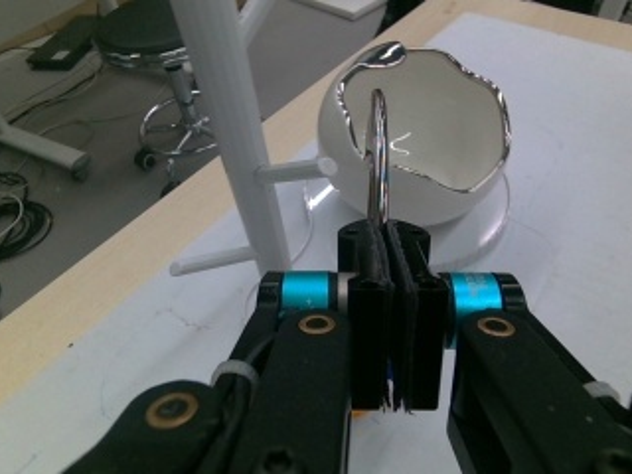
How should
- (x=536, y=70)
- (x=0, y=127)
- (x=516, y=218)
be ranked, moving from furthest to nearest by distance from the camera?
(x=0, y=127) → (x=536, y=70) → (x=516, y=218)

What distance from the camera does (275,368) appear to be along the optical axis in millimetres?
62

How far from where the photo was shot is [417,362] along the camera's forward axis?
0.080m

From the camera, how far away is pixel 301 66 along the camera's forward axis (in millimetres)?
1782

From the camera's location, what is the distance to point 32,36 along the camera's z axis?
187.0 cm

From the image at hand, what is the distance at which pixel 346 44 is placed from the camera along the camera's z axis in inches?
73.48

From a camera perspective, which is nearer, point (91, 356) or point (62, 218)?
point (91, 356)

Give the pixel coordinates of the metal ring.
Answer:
(378, 164)

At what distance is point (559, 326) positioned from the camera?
0.901 ft

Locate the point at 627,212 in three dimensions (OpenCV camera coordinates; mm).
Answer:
(250, -20, 330)

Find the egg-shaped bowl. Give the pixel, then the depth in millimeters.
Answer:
(423, 135), 328 millimeters

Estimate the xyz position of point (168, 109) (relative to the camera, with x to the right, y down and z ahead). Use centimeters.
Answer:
(-55.2, -48.0, 164.2)

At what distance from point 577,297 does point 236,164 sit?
250 millimetres

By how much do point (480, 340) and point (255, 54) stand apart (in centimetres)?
200.4

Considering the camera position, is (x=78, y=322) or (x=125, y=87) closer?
(x=78, y=322)

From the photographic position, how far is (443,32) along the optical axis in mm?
539

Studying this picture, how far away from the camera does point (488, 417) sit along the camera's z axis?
61 millimetres

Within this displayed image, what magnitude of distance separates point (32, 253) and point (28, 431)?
3.927ft

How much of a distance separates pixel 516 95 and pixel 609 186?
5.75 inches
